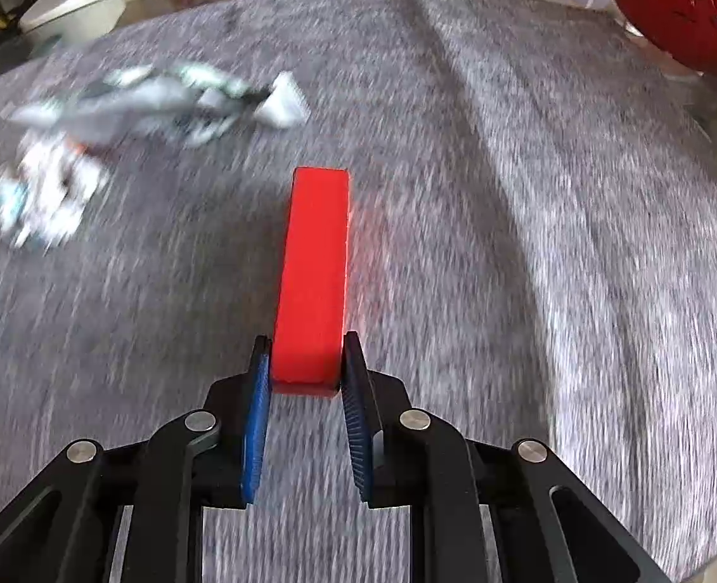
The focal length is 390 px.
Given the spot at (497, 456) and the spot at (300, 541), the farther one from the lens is the spot at (300, 541).
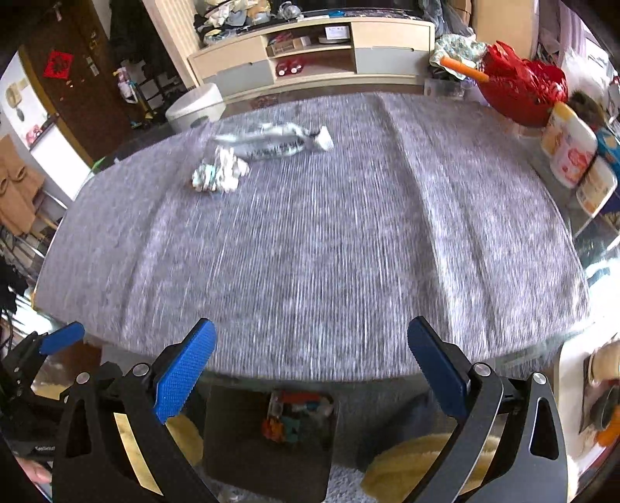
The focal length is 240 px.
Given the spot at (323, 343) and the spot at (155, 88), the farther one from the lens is the spot at (155, 88).
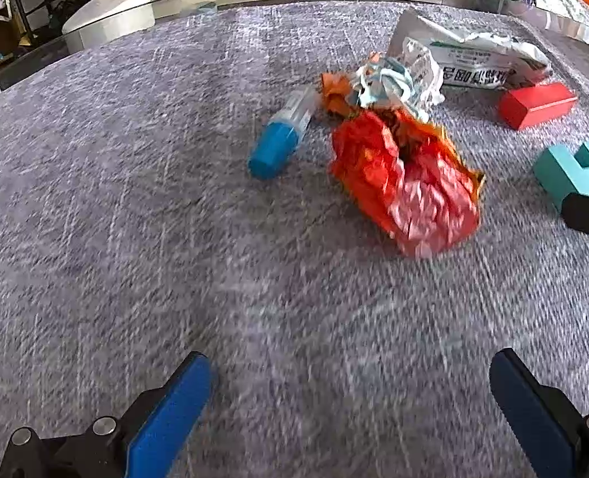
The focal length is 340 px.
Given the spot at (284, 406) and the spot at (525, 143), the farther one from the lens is the spot at (525, 143).
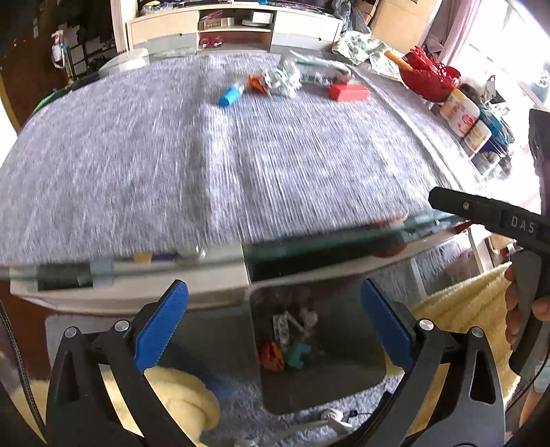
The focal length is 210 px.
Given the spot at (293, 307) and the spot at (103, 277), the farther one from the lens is the spot at (293, 307).
